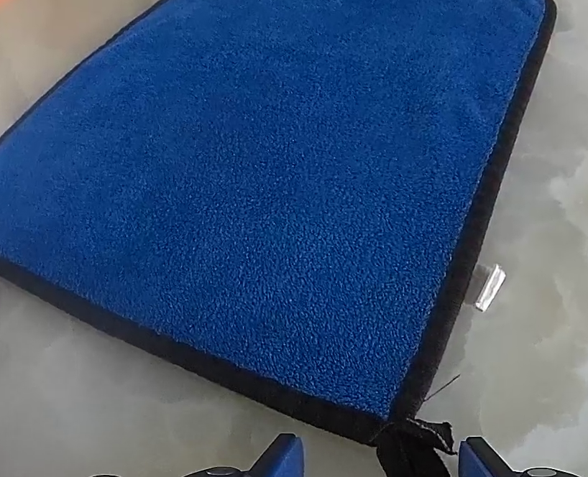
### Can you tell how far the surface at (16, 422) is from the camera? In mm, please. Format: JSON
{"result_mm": 195}

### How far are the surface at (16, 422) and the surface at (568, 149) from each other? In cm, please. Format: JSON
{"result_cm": 29.4}

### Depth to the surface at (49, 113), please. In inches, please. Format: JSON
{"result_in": 12.8}

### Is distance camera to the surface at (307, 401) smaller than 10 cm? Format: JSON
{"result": false}

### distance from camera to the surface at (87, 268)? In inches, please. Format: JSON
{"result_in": 9.2}

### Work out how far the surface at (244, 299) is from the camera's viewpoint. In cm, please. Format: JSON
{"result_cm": 21.1}

